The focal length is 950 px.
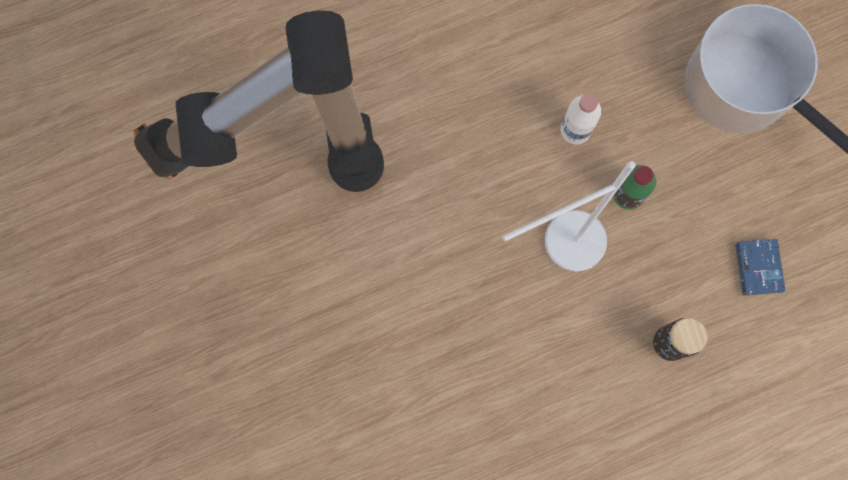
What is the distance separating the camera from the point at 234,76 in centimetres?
174.7

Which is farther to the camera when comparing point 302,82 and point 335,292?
point 335,292

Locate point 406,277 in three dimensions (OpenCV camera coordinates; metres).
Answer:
(-0.031, 0.066, 1.668)

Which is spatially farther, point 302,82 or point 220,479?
point 220,479

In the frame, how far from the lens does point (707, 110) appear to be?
66.38 inches

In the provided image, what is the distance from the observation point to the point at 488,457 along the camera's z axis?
1604 mm

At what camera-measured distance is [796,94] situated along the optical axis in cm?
168.3

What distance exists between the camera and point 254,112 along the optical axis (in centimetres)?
124.7

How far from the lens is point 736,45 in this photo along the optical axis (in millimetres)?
1751

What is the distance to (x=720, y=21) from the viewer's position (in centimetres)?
167.0

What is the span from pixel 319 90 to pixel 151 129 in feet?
1.027

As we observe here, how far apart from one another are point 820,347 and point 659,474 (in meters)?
0.358

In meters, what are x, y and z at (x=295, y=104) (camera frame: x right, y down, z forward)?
(-0.234, -0.247, 1.735)

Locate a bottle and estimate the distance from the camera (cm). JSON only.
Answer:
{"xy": [635, 188], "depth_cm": 159.4}

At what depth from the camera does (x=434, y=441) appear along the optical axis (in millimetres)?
1610

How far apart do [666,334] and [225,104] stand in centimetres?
79.1

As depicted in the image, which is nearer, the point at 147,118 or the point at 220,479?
the point at 220,479

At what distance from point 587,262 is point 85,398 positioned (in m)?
0.895
